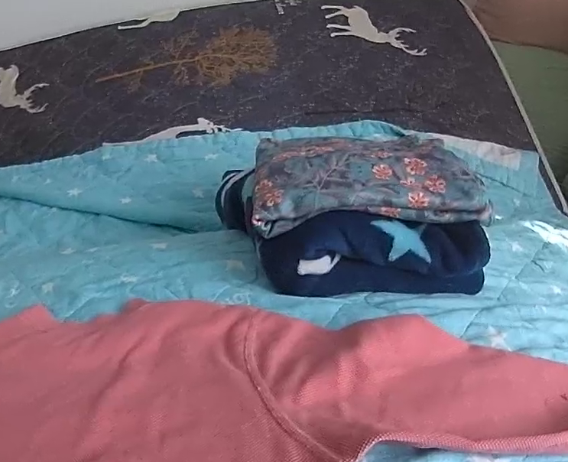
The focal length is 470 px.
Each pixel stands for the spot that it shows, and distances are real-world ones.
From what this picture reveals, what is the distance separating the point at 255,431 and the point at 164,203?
1.934ft

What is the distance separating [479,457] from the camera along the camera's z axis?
231mm

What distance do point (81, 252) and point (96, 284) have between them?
143 millimetres

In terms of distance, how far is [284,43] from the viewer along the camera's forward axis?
1109 mm

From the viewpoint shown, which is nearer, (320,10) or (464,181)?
(464,181)

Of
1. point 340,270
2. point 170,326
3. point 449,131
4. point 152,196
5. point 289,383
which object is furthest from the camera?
point 449,131

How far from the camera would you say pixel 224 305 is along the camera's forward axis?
37.7cm

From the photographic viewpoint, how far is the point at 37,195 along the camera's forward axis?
81.3 centimetres

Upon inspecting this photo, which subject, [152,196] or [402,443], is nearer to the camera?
[402,443]

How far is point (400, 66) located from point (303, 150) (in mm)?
726

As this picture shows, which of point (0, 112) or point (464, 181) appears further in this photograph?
point (0, 112)

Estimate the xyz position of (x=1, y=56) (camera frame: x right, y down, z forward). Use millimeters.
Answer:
(-764, -558, 1135)

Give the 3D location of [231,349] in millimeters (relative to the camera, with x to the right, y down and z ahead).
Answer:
(-37, 84, 328)

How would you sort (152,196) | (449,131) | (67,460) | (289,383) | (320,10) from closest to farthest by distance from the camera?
(67,460)
(289,383)
(152,196)
(449,131)
(320,10)

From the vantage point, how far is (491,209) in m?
0.38

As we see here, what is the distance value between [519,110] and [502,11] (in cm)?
32.3

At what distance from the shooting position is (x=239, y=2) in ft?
3.93

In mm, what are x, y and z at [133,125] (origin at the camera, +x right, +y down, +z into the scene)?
(-317, -241, 989)

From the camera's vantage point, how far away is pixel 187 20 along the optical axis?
1172 mm

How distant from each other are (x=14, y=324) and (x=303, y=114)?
772mm

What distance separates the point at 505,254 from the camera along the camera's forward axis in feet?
1.83

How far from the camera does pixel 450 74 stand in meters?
1.05

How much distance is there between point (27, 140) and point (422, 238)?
0.99 m
